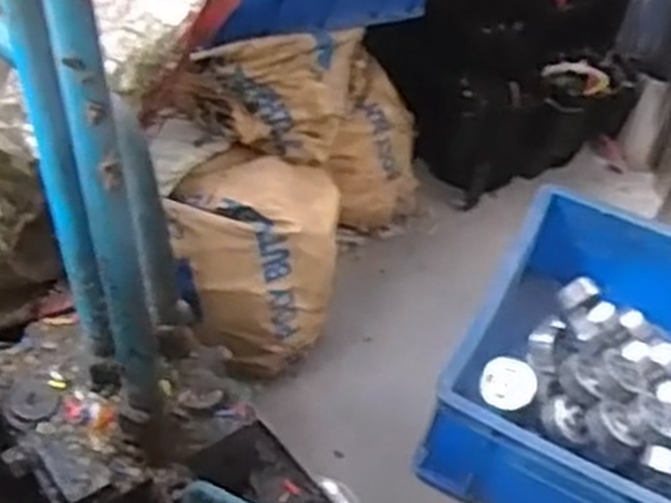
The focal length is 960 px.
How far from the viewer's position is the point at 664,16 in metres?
1.458

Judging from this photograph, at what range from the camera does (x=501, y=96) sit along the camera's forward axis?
1433mm

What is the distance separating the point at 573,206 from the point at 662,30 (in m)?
0.370

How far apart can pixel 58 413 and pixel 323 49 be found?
0.639 meters

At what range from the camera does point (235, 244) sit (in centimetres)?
106.0

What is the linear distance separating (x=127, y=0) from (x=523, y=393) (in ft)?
1.951

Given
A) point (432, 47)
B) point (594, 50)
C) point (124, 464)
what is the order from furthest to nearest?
point (594, 50), point (432, 47), point (124, 464)

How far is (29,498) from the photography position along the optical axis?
0.689 m

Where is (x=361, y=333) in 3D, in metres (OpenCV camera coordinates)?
(0.027, 0.100, 1.219)

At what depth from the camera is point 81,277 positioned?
0.613 metres

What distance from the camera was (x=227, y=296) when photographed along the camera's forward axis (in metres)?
1.073

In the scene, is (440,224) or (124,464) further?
(440,224)

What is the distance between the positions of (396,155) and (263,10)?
0.387 metres

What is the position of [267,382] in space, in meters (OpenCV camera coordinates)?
(-0.082, 0.152, 1.138)

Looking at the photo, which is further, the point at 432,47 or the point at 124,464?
the point at 432,47

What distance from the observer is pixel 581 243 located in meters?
1.284

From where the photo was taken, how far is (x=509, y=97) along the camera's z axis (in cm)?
144.8

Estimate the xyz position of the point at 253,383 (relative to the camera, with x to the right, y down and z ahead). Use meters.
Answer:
(-0.099, 0.153, 1.128)

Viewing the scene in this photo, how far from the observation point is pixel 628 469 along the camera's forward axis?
105.9cm

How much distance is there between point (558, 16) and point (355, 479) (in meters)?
0.789

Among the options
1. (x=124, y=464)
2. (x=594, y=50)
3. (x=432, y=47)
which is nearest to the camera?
(x=124, y=464)

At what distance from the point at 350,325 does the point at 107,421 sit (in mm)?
593
